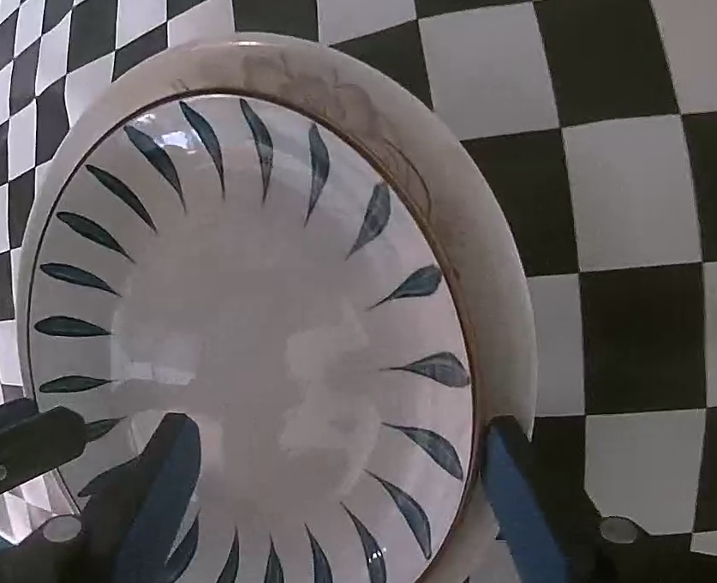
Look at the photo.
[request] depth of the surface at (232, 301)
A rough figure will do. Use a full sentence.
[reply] Along the camera's viewing axis, the surface at (232, 301) is 176 mm out.
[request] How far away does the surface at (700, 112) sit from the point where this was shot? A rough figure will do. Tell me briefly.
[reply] The depth of the surface at (700, 112) is 128 mm.
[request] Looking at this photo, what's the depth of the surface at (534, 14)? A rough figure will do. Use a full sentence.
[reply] Along the camera's viewing axis, the surface at (534, 14) is 147 mm out.
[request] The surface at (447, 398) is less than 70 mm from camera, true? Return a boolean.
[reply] false
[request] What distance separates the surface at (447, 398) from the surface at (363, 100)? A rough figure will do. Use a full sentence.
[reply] Measured point to point, the surface at (447, 398) and the surface at (363, 100) are 79 mm apart.
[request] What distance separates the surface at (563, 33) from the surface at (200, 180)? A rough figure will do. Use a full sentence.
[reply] The actual distance between the surface at (563, 33) and the surface at (200, 180) is close to 129 mm.
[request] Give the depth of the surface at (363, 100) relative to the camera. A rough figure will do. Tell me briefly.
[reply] The surface at (363, 100) sits 130 mm from the camera.
